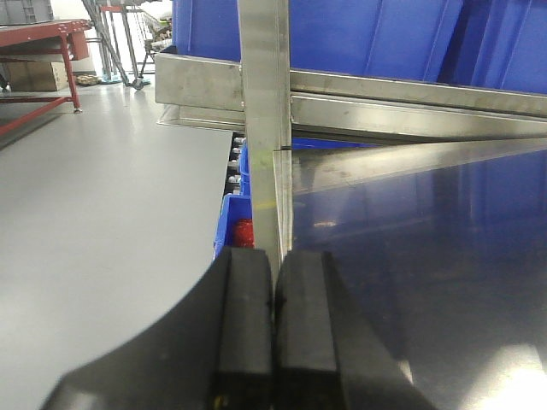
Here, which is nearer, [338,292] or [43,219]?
[338,292]

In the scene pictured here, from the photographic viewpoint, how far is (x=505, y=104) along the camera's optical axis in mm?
641

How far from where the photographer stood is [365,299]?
11.92 inches

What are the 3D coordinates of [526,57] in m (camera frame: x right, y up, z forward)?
(0.404, 0.199, 0.653)

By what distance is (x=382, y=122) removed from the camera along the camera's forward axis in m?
0.629

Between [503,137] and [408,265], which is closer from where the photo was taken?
[408,265]

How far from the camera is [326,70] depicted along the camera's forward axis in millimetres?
685

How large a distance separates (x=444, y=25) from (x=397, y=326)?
55.3cm

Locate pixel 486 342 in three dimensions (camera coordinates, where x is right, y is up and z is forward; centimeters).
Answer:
(14.0, -9.7, 26.6)

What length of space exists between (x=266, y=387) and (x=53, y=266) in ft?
4.672

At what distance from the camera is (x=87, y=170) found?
2036 millimetres

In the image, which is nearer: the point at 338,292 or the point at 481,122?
the point at 338,292

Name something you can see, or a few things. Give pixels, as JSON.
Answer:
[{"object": "steel upright post", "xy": [266, 128]}]

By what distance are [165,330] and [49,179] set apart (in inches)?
82.93

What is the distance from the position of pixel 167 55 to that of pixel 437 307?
0.489 meters

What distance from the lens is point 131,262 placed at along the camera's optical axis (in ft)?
4.352

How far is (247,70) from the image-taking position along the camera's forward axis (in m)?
0.530

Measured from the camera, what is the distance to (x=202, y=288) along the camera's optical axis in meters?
0.094
